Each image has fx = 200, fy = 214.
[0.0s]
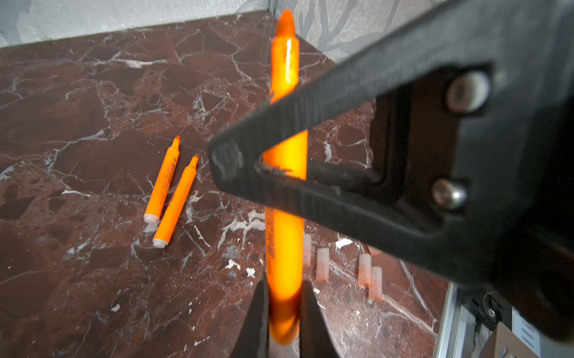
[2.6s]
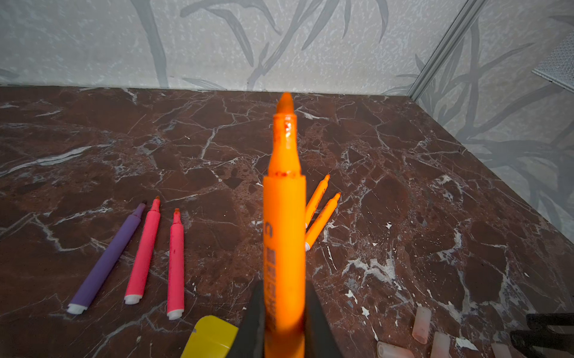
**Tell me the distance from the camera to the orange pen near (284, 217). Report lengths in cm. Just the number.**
6.5

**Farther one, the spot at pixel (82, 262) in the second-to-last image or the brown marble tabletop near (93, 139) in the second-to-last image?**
brown marble tabletop near (93, 139) in the second-to-last image

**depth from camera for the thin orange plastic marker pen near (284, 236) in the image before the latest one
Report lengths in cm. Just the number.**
7.9

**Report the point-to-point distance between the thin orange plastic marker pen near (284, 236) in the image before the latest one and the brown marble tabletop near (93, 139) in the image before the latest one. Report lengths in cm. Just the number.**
32.5

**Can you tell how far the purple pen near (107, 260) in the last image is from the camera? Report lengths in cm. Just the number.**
21.7

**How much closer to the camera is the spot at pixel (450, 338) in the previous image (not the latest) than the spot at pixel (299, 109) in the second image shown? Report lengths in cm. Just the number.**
25.4

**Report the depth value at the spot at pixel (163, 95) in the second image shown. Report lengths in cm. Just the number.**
42.9

